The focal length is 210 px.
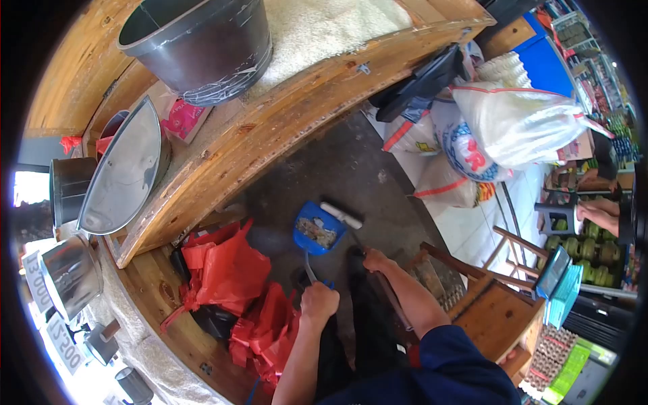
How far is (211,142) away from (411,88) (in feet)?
2.182

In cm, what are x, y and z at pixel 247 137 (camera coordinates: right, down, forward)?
(-15.6, -13.5, 34.7)

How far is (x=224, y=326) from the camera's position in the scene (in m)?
0.494

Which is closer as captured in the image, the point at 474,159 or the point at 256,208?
the point at 474,159

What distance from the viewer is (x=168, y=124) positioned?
305 millimetres

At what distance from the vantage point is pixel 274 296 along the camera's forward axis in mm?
666

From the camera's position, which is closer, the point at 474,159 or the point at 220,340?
the point at 220,340

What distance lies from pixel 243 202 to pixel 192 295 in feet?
2.333

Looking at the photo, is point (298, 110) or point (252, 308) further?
point (252, 308)

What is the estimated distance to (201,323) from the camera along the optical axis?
0.455 meters

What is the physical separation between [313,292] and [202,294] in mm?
329

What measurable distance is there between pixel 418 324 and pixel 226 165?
52.2 centimetres

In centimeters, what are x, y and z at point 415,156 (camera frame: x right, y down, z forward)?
(46.4, -30.1, 106.1)

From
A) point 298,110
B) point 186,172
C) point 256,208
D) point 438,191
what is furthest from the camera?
point 256,208

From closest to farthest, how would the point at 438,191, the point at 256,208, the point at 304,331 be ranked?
1. the point at 304,331
2. the point at 438,191
3. the point at 256,208

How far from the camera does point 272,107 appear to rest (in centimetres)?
28.0

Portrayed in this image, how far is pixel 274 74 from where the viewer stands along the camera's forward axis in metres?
0.275

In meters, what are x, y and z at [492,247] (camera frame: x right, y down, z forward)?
(1.179, 0.272, 1.173)

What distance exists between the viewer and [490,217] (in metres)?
1.192

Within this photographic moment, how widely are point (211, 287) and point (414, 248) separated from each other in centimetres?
107.9

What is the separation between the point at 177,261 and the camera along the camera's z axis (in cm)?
49.4

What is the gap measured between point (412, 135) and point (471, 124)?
14.30 inches

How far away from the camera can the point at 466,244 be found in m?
1.156
